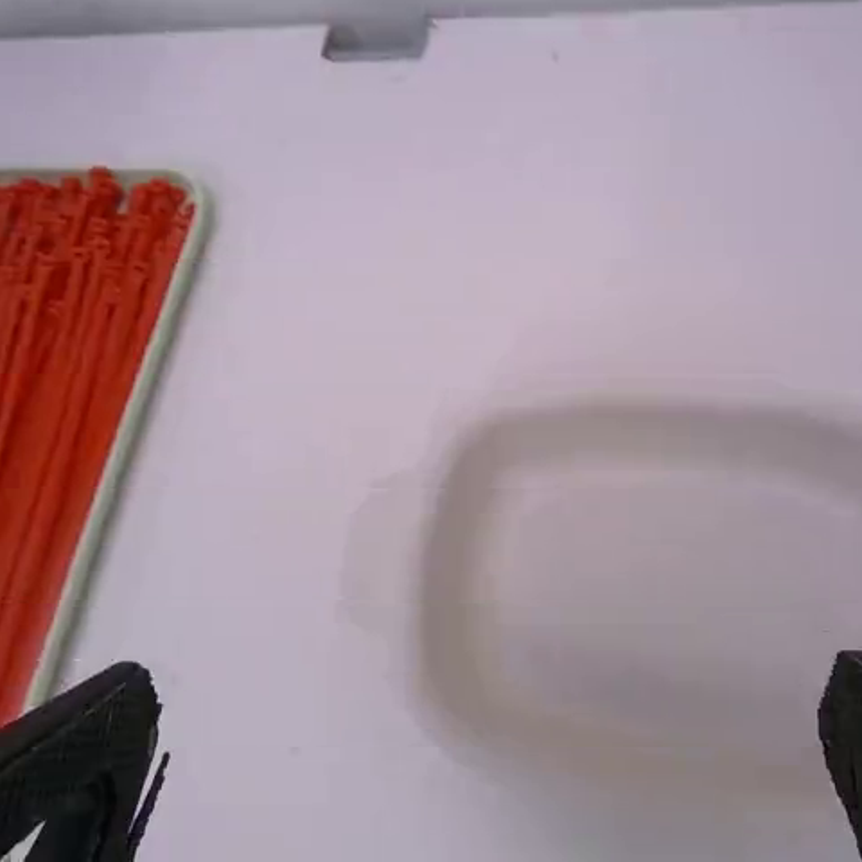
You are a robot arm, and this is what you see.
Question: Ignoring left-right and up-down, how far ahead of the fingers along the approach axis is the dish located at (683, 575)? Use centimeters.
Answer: 15.6 centimeters

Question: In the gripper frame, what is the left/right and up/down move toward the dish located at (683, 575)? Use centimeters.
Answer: Right 7.6 centimeters; down 9.6 centimeters

